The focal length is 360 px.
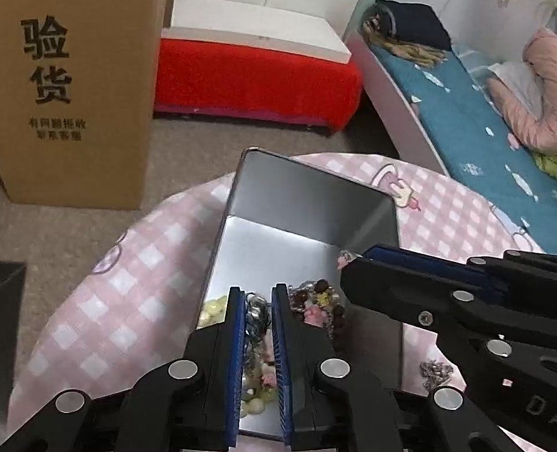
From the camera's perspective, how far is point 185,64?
1040 millimetres

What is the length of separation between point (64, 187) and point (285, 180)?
0.917 metres

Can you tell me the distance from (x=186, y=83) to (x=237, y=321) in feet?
3.812

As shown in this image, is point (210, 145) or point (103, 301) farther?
point (210, 145)

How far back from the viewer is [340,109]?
133.6cm

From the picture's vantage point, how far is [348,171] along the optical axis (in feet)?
1.023

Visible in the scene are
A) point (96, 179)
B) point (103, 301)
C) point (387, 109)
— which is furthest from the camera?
point (387, 109)

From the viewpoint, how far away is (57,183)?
875 millimetres

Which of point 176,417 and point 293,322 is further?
point 293,322

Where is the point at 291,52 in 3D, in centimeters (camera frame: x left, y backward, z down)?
(-4.9, -112.9, -58.6)

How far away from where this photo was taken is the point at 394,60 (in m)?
1.188

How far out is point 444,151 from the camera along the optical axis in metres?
0.952

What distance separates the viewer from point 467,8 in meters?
1.325

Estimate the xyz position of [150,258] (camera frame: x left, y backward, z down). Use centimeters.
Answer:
(7.8, -21.3, 2.0)

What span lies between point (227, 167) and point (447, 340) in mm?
1185

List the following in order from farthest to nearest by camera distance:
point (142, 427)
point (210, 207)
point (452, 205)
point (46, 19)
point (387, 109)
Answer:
point (387, 109)
point (46, 19)
point (452, 205)
point (210, 207)
point (142, 427)

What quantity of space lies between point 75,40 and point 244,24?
2.236 ft

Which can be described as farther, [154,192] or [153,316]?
[154,192]

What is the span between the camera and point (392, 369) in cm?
15.6

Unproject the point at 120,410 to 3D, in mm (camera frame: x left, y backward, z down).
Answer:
(34, -67, 42)

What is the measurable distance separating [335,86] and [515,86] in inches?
32.24

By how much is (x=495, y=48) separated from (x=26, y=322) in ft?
7.631

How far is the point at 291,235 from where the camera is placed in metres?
0.254
